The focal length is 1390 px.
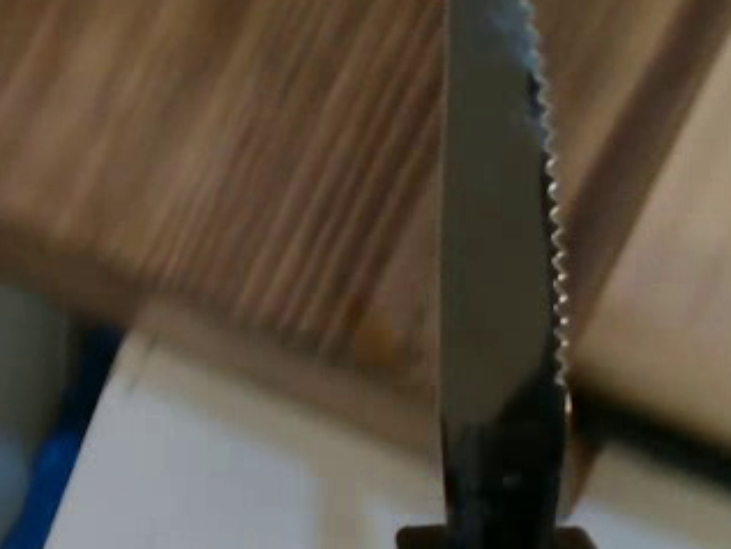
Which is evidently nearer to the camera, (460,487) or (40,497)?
(460,487)

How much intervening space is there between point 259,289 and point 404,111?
0.194 ft

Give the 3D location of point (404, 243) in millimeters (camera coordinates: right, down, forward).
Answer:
(10, -8, 353)

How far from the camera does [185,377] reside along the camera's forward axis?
50.5 centimetres

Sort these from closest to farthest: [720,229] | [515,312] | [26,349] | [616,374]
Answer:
[515,312] < [616,374] < [720,229] < [26,349]

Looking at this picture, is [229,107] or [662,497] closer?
[229,107]

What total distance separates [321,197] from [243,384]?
15.1 cm

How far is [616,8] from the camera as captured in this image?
362 millimetres

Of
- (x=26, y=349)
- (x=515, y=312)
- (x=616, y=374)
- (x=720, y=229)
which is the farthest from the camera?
(x=26, y=349)

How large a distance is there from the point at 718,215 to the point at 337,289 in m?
0.155

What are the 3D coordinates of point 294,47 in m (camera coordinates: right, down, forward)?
(-0.019, -0.061, 0.381)

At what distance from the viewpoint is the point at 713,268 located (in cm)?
44.7

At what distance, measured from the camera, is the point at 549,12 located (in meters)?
0.366

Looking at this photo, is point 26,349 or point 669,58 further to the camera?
point 26,349

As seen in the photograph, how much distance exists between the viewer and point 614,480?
0.459 metres

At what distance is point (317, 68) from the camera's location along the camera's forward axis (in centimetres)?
37.7

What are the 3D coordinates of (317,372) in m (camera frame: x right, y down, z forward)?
(-0.013, 0.027, 0.386)

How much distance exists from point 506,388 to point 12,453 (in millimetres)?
593

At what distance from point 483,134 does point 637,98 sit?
0.699ft

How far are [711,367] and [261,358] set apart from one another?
0.133 metres

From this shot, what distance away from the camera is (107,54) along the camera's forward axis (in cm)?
39.6

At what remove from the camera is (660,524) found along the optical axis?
451 mm

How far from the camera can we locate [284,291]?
35.6cm
